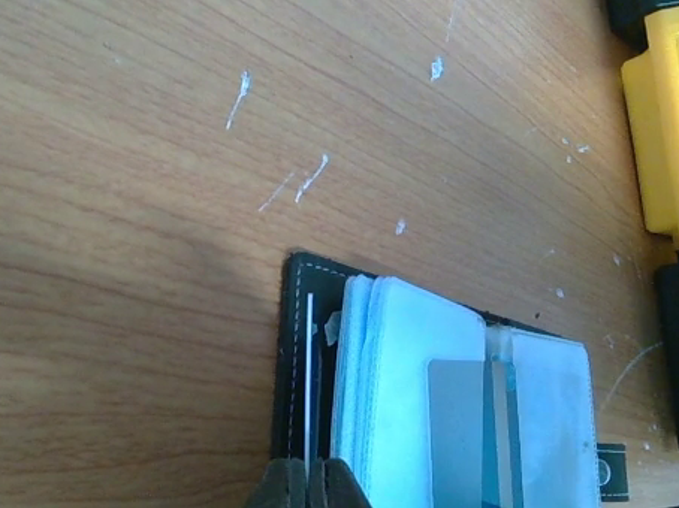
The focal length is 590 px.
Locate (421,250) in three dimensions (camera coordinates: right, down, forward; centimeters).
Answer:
(2.6, -0.1, 19.6)

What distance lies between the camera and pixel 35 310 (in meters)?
0.11

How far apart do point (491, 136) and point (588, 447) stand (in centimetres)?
12.6

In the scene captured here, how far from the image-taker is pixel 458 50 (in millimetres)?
237

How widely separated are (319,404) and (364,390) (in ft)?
0.04

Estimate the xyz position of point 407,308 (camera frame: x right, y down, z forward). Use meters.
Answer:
(0.018, 0.015, 0.159)

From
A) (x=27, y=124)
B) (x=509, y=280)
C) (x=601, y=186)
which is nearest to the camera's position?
(x=27, y=124)

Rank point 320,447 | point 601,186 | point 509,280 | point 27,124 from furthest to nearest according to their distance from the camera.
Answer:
point 601,186 > point 509,280 > point 320,447 > point 27,124

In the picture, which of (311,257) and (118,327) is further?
(311,257)

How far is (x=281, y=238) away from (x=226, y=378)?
1.61 inches

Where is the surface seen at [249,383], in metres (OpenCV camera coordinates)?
(-0.022, 0.031, 0.139)

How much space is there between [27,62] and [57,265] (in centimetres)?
4.3

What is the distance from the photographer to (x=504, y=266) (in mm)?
230

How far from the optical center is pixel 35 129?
11.5 centimetres

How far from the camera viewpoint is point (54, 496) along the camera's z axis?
0.10 metres

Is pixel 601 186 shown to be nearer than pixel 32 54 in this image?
No

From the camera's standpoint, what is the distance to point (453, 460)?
0.17 metres

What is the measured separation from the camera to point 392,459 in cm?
14.7

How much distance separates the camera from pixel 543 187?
0.869ft

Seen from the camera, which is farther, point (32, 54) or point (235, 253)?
point (235, 253)

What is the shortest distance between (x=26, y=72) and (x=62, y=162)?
19mm

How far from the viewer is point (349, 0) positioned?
0.640ft

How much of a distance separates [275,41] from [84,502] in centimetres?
12.8
